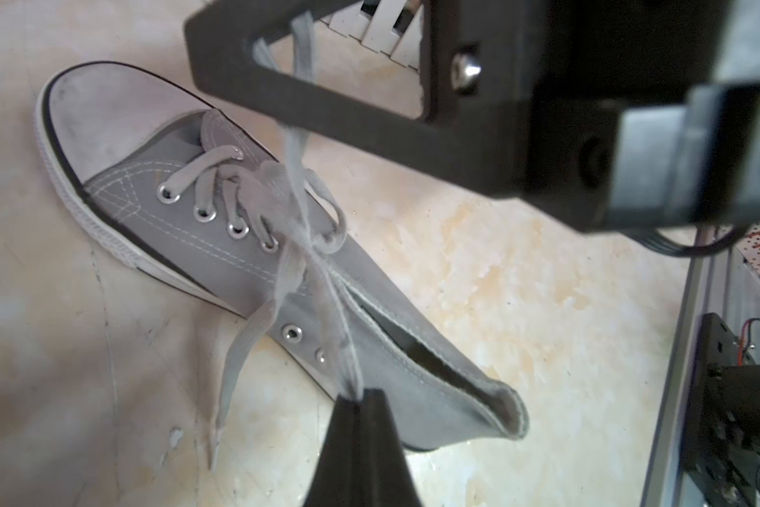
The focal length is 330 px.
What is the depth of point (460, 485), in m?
0.187
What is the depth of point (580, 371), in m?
0.262
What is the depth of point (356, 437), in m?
0.075
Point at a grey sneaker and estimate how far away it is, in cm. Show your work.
Location: (156, 169)
Edges: (39, 98), (527, 424)
Apparent span = sqrt((527 - 39)^2 + (424 - 98)^2) = 587 px
Real span ≈ 23.9 cm
Distance = focal length * real span / apparent span = 330 * 23.9 / 587 = 13.4 cm
